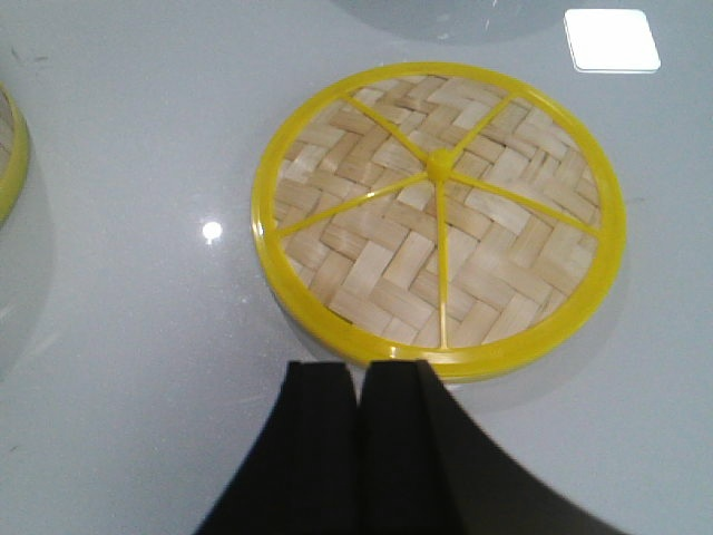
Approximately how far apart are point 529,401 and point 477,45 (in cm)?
26.3

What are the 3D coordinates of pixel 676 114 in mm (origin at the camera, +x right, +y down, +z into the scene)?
(221, -96, 379)

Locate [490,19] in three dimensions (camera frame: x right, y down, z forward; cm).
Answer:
(10.6, -18.0, 42.4)

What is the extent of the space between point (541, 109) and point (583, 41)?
105 millimetres

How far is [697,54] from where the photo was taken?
0.406 meters

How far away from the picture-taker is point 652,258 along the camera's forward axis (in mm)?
327

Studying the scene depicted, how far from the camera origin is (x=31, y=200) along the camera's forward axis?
0.347m

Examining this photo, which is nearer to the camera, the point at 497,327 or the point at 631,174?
the point at 497,327

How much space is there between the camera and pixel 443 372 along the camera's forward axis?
0.273 metres

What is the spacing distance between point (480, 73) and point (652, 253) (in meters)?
0.157

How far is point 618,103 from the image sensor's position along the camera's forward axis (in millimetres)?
384

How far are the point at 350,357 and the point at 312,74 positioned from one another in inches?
8.57

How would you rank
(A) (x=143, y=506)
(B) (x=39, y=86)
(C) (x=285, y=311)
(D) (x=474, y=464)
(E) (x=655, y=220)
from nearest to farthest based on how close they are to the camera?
(D) (x=474, y=464)
(A) (x=143, y=506)
(C) (x=285, y=311)
(E) (x=655, y=220)
(B) (x=39, y=86)

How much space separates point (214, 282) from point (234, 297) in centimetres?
1.6

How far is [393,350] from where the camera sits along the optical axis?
0.277 metres

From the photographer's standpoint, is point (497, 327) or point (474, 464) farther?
point (497, 327)

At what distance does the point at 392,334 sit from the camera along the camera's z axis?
279 millimetres

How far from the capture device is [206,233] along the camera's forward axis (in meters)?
0.335

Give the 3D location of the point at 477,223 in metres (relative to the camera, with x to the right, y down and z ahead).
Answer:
(0.067, -0.017, 0.294)

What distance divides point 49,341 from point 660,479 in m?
0.324

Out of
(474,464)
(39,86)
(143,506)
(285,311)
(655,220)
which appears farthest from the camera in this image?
(39,86)

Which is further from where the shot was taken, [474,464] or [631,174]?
[631,174]

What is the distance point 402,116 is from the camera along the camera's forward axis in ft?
1.099
